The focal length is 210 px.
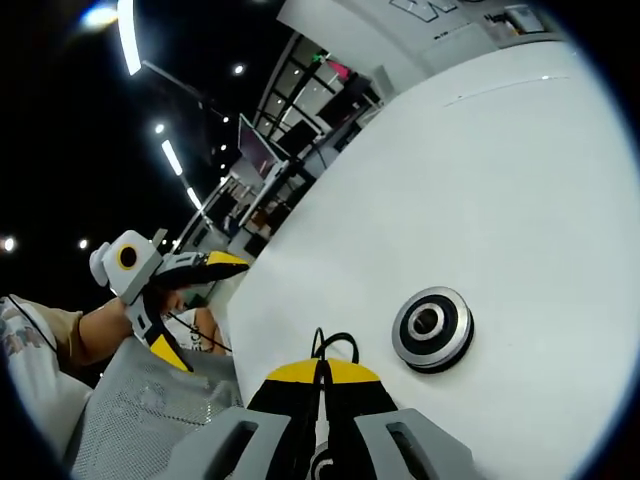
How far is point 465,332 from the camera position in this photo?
0.074m

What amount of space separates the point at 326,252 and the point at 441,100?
43.1 cm

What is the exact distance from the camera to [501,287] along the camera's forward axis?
0.082 m

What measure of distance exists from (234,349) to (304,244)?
0.213 metres

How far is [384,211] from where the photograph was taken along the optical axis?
227 mm

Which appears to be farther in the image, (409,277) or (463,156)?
(463,156)

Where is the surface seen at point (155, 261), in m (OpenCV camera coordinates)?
(-0.205, 0.009, 0.201)

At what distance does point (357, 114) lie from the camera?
180.6cm

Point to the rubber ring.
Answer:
(337, 345)

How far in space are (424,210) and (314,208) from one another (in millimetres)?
306

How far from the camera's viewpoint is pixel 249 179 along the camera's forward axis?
14.353 feet

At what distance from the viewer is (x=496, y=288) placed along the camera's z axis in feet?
0.277

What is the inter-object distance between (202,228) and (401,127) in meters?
4.774

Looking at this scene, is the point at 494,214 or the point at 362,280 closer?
the point at 494,214

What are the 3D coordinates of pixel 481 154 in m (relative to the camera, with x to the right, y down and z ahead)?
(0.158, -0.099, 0.148)

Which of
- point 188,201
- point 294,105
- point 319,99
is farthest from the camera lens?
point 188,201

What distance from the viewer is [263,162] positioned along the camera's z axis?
2.390 ft

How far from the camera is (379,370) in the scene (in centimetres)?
11.1
